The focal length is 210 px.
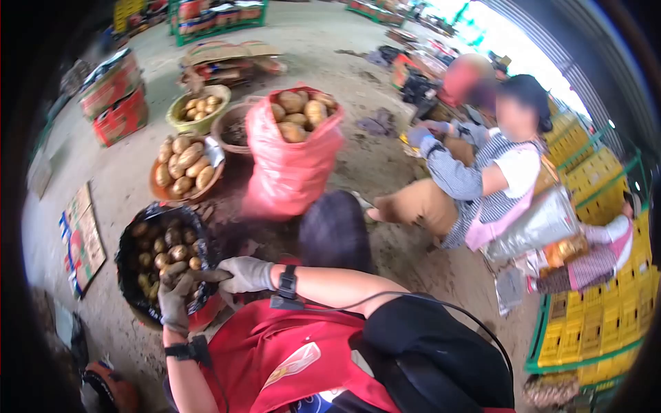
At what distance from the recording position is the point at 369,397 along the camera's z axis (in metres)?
0.154

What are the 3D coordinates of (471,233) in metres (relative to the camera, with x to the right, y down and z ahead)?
(0.554, 0.068, 0.805)

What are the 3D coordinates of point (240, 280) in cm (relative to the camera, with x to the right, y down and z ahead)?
(-21.1, 12.8, 38.2)

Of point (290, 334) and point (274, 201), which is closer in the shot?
point (290, 334)

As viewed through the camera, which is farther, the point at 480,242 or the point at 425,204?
the point at 480,242

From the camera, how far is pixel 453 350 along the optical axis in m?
0.158

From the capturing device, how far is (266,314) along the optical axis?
21.48 inches

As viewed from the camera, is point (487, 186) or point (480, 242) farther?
point (480, 242)

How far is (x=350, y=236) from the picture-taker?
19.83 inches

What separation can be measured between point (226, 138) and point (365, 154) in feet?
2.639

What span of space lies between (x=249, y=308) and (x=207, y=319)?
0.183 meters

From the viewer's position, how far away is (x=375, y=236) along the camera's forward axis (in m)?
1.026

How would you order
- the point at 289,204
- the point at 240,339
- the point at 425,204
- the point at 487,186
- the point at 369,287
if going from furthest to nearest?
the point at 289,204
the point at 425,204
the point at 487,186
the point at 240,339
the point at 369,287

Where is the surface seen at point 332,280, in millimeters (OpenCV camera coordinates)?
(-22, 119, 391)

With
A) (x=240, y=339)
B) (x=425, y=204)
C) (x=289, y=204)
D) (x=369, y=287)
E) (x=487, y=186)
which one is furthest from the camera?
(x=289, y=204)

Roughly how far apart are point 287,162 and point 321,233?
23.9 centimetres

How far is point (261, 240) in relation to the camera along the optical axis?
88.3 cm

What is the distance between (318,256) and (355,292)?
15.9 centimetres

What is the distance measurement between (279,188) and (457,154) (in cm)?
88.2

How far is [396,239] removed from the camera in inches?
41.98

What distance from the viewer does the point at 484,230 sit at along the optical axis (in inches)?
29.41

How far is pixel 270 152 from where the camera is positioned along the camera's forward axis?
54.8 centimetres

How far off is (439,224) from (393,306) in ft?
1.704
